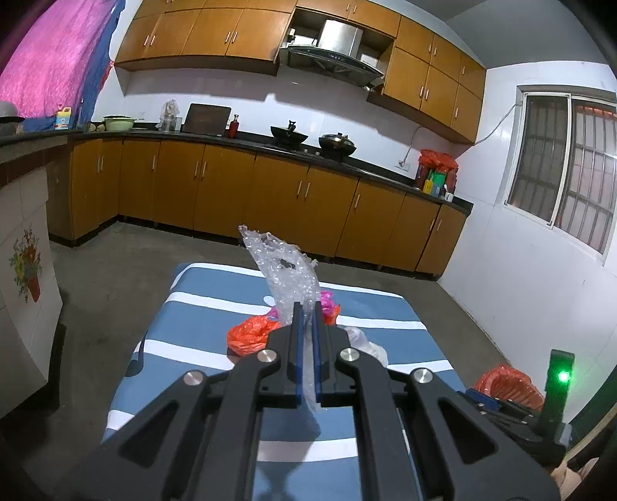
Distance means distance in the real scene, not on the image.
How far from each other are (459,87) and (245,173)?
215.2cm

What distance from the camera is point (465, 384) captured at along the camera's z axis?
2.990 ft

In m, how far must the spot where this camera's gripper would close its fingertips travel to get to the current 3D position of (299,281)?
0.018

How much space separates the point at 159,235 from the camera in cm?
157.3

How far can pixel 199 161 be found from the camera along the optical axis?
4.794 ft

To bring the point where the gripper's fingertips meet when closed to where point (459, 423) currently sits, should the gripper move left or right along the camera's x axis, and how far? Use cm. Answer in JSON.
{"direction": "right", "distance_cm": 4.6}

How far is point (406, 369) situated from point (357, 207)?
4.875ft

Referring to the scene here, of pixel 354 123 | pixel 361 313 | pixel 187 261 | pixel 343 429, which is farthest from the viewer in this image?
pixel 354 123

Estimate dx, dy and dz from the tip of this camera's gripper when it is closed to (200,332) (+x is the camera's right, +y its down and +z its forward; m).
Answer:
(-0.167, 0.093, 0.199)

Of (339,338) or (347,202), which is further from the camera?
(347,202)

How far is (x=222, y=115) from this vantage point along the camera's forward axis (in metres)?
1.770

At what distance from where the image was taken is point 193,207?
159.0 cm

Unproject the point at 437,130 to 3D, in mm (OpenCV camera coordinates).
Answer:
(1338, -1237, 1927)

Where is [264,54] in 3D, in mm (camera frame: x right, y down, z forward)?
(-326, -1516, 1325)

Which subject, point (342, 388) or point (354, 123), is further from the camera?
point (354, 123)

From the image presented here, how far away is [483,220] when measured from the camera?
5.390ft

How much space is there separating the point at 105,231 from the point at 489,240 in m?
3.133

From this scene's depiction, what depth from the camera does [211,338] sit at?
1.069 ft

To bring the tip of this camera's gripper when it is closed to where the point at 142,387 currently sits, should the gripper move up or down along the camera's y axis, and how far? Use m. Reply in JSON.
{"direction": "down", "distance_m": 0.134}

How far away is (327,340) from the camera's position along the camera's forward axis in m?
0.092

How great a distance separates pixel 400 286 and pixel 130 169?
7.840 ft

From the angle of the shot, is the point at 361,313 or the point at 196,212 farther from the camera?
the point at 196,212

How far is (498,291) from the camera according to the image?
1.372 metres

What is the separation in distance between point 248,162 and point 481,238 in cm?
198.1

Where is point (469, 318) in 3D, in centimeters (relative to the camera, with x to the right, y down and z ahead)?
(136.5, 56.5, 158.7)

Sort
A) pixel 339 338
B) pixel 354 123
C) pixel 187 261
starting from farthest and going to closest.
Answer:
pixel 354 123 → pixel 187 261 → pixel 339 338

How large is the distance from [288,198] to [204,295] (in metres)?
1.320
